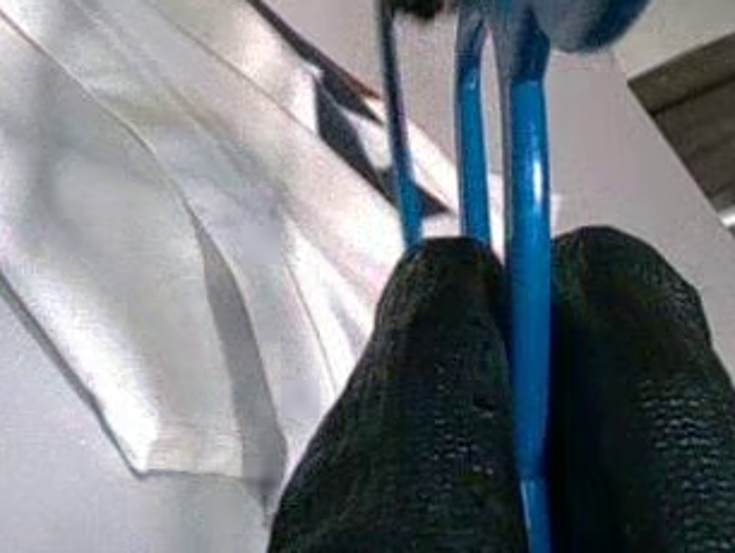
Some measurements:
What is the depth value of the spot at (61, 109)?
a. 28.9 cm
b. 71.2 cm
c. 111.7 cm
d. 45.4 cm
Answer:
a
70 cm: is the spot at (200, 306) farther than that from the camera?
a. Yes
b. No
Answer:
b
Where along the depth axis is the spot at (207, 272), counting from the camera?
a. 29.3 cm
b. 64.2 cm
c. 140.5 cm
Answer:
a
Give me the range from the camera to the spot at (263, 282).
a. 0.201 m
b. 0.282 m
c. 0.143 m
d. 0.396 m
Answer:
b
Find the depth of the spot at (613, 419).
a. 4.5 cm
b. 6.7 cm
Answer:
b
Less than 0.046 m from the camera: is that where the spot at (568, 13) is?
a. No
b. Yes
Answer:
a
